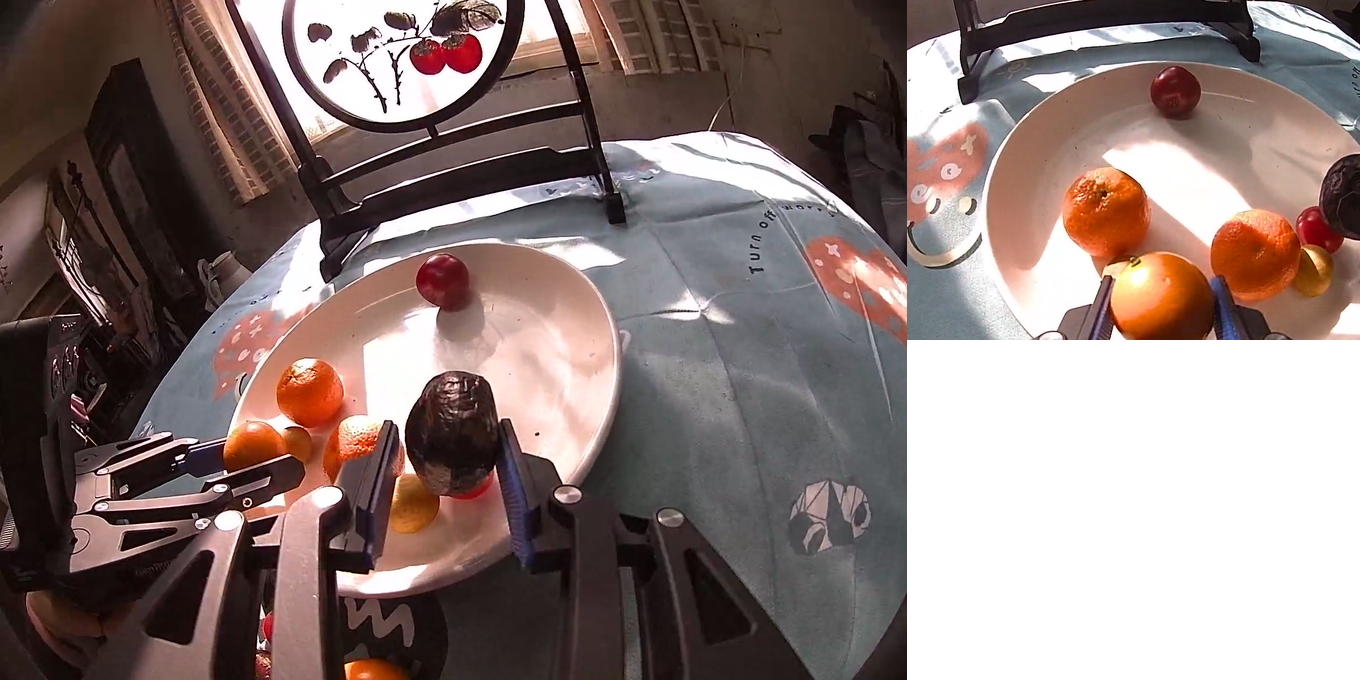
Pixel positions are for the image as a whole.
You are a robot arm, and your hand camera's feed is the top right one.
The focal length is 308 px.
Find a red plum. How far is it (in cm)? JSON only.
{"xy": [1175, 93], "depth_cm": 22.3}
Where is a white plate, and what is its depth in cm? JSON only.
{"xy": [1042, 166], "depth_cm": 19.4}
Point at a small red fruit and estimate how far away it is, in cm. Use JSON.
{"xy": [1311, 227], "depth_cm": 15.7}
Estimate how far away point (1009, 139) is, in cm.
18.0
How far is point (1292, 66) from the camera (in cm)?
33.8
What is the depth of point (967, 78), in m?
0.26
